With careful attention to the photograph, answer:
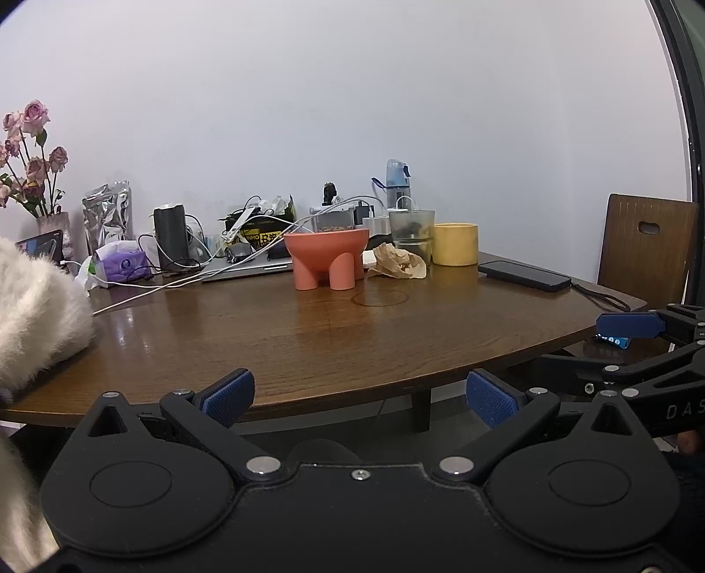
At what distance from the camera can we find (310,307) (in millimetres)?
438

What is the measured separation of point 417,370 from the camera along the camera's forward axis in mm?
266

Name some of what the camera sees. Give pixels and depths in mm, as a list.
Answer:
- brown wooden table [335, 335]: 346 mm
- crumpled brown paper napkin [399, 263]: 557 mm
- wooden chair [646, 247]: 815 mm

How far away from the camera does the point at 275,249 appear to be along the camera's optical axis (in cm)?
69.5

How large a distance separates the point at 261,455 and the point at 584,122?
1524mm

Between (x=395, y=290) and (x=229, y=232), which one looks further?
(x=229, y=232)

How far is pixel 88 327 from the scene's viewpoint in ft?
1.06

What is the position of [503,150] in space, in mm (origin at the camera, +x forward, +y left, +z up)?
(1030, -498, 504)

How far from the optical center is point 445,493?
0.05 m

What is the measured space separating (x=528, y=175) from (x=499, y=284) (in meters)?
0.83

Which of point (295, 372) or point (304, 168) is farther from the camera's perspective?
point (304, 168)

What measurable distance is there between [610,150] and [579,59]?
427 millimetres

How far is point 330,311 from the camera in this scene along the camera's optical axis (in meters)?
0.42

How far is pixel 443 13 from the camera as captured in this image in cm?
84.7

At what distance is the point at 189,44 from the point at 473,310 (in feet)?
3.67

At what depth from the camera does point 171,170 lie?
32.66 inches

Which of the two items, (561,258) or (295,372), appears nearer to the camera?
(295,372)

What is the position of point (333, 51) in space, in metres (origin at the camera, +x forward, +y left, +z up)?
(0.829, 0.100, 0.752)
